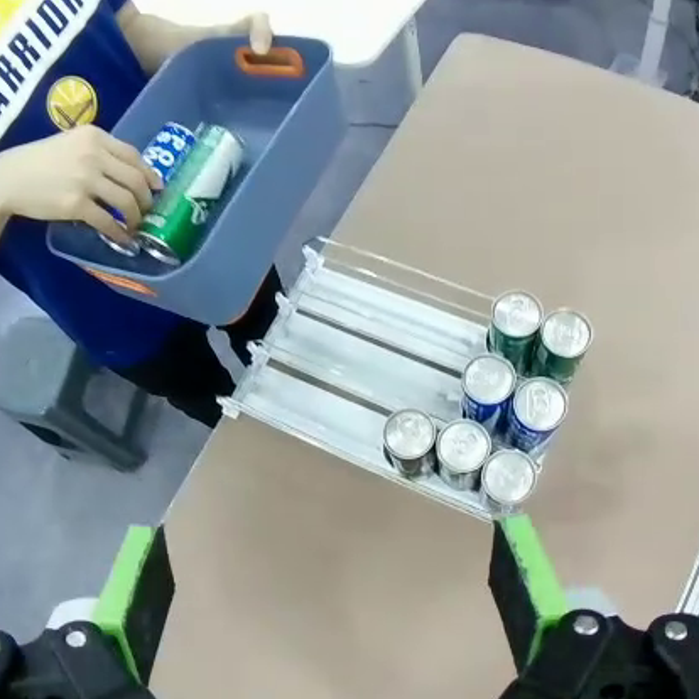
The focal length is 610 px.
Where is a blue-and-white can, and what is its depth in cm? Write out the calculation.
Location: (488, 379)
Endpoints: (462, 381), (509, 399)
Size in pixels = sqrt((509 - 462)^2 + (399 - 381)^2) = 50 px
True size ≈ 4.9 cm
Distance from the camera = focal length * true size / size in pixels = 610 * 4.9 / 50 = 59.8 cm
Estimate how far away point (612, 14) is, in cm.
213.4
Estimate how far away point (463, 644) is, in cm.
59.8
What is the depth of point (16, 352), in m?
1.467
